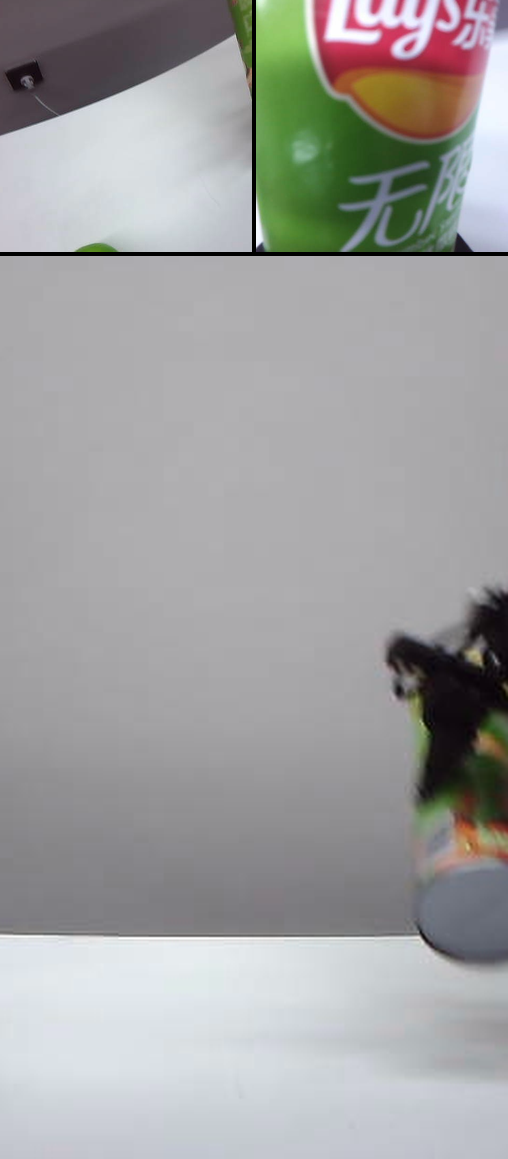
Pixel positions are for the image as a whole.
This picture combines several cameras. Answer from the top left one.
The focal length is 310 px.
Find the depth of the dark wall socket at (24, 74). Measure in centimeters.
Close to 87.6cm.
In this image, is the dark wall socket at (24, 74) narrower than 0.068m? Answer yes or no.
no
